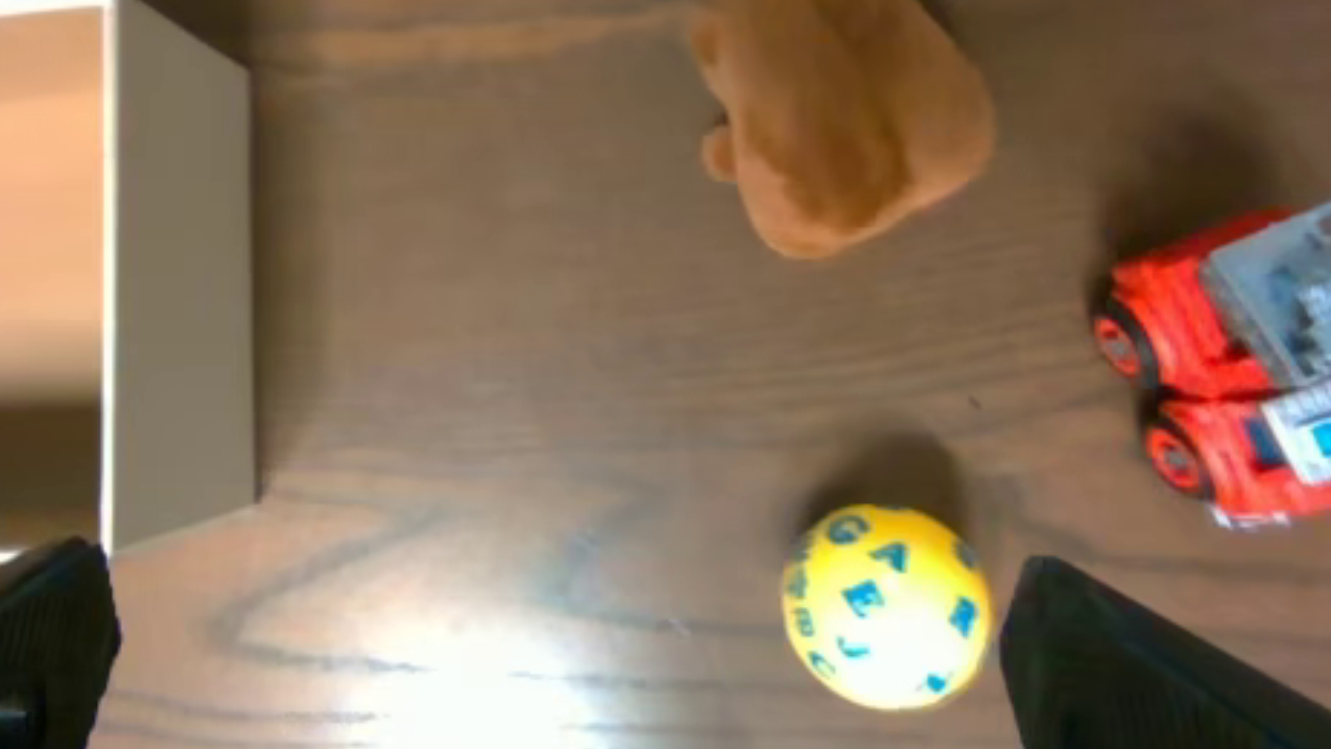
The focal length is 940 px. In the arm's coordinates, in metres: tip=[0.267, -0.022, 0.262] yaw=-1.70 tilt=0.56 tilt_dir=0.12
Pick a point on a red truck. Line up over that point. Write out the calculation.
Red truck: pixel (1260, 318)
Where the gripper would land: (654, 450)
Error right in the image: about 0.177 m
Error up in the image: about 0.045 m
Image right, in the arm's axes = (cos(yaw), sin(yaw)) = (cos(-1.70), sin(-1.70)) = (-0.129, -0.992)
Image up, in the arm's axes = (-sin(yaw), cos(yaw)) = (0.992, -0.129)
Move = error right * image right + error up * image up = 0.177 * (-0.129, -0.992) + 0.045 * (0.992, -0.129) = (0.022, -0.181) m
Goal = tip + move = (0.267, -0.022) + (0.022, -0.181) = (0.289, -0.203) m
Distance to move = sqrt(0.022^2 + (-0.181)^2) = 0.182 m
Already lined up (within 0.02 m)? 0.182 >= 0.02, so no
